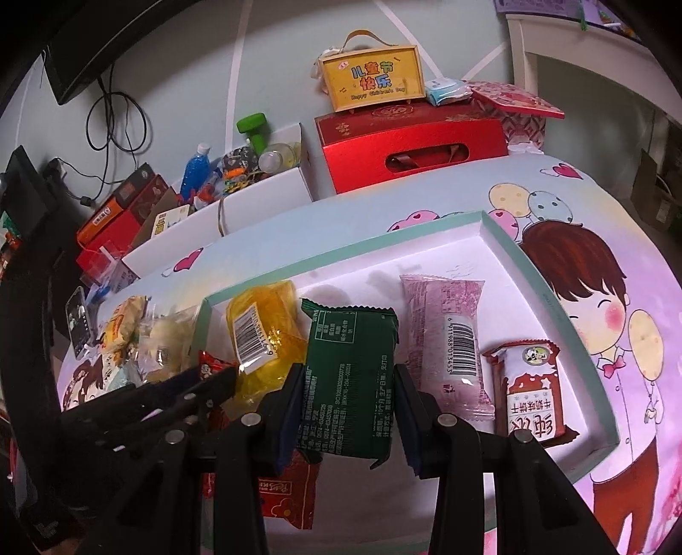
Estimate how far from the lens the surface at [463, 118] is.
Roughly 33.9 cm
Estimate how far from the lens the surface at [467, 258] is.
Roughly 22.1 cm
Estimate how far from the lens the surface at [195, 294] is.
Roughly 29.4 cm
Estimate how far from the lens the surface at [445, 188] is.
Roughly 28.9 cm
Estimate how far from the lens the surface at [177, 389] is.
Roughly 14.8 cm
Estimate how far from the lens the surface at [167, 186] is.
Roughly 57.8 cm
